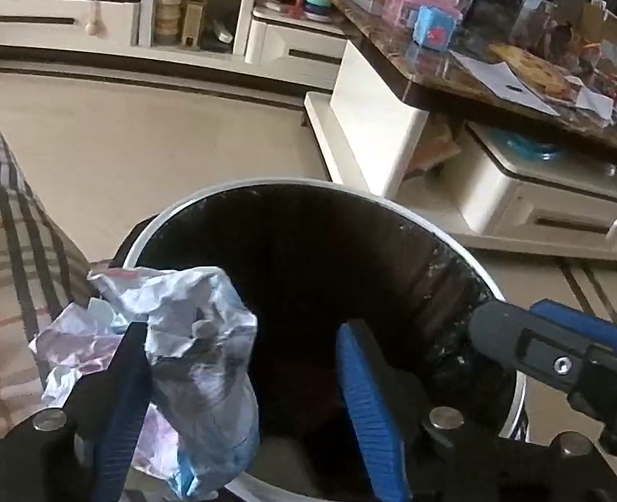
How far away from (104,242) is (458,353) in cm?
85.1

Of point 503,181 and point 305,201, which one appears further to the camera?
point 503,181

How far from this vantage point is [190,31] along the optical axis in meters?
1.484

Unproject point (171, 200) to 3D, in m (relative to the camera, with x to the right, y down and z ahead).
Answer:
(-0.335, -0.123, 1.078)

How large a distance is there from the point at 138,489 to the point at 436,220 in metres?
1.006

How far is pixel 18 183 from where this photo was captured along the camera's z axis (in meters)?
0.258

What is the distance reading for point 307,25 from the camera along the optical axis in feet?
4.725

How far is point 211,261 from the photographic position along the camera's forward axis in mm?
260

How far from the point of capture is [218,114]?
1458 mm

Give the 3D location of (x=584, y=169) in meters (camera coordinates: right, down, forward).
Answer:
(0.811, -0.216, 1.134)

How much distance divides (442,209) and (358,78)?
417 millimetres

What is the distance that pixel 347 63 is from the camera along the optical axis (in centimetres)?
126.3

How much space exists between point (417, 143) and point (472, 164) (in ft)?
0.529

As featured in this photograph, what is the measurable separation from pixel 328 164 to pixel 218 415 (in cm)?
109.8

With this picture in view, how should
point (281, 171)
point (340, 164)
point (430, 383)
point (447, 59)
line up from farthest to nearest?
1. point (281, 171)
2. point (340, 164)
3. point (447, 59)
4. point (430, 383)

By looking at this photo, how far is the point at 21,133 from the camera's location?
3.645 ft

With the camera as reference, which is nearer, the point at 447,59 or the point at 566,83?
the point at 447,59

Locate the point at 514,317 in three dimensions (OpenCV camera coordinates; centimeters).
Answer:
(6.8, 2.2, 13.8)

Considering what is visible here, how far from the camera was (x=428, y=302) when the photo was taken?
0.942 ft

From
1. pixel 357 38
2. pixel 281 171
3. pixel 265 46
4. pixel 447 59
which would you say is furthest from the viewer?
pixel 265 46

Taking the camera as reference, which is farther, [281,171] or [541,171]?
[281,171]

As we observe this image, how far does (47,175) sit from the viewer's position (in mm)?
1021
